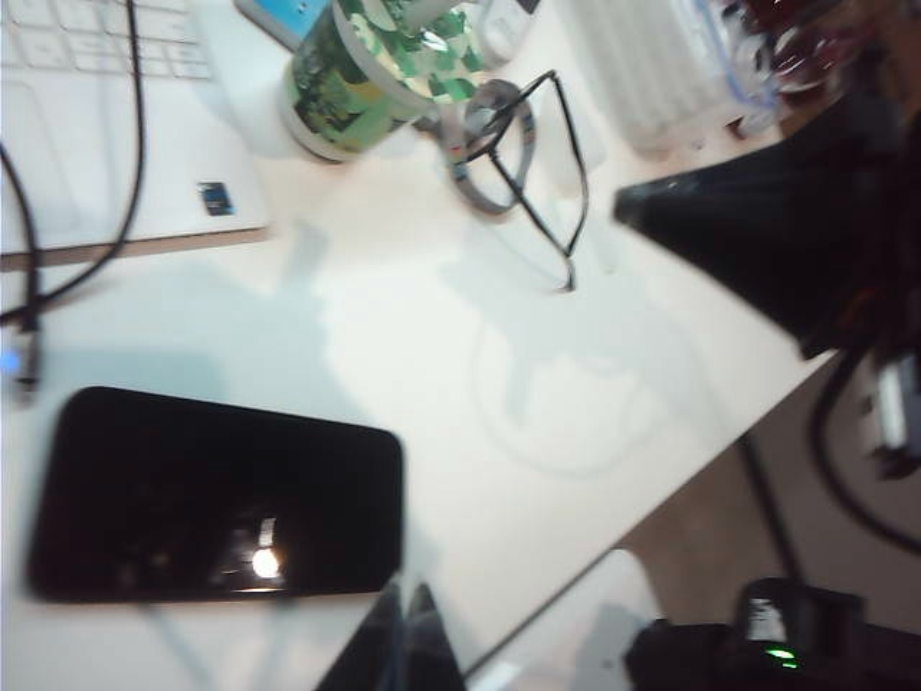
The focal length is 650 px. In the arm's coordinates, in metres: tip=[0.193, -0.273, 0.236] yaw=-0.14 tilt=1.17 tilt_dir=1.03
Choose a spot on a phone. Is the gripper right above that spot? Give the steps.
Phone: pixel (177, 497)
Where the gripper would land: (38, 653)
Error right in the image ≈ 0.030 m
Error up in the image ≈ 0.060 m
Image right, in the arm's axes = (cos(yaw), sin(yaw)) = (cos(-0.14), sin(-0.14)) = (0.990, -0.140)
Image up, in the arm's axes = (-sin(yaw), cos(yaw)) = (0.140, 0.990)
Move = error right · image right + error up · image up = 0.030 · (0.990, -0.140) + 0.060 · (0.140, 0.990) = (0.038, 0.055) m
Target = tip + move = (0.193, -0.273) + (0.038, 0.055) = (0.231, -0.218) m
Distance to move = √(0.038² + 0.055²) = 0.067 m
Lined up (within 0.02 m)? 0.067 ≥ 0.02, so no
